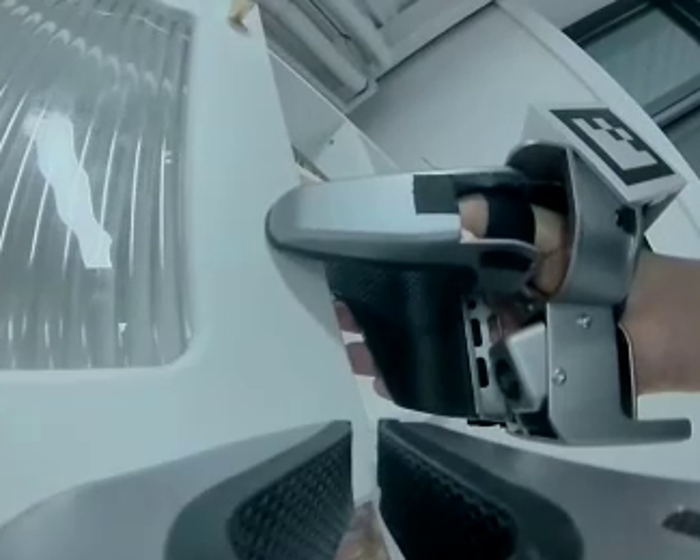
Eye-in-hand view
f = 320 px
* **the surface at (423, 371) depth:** 14.1 centimeters.
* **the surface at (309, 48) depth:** 107.5 centimeters.
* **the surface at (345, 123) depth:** 71.6 centimeters.
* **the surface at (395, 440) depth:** 9.6 centimeters.
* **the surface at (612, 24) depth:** 107.7 centimeters.
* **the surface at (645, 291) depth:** 10.8 centimeters.
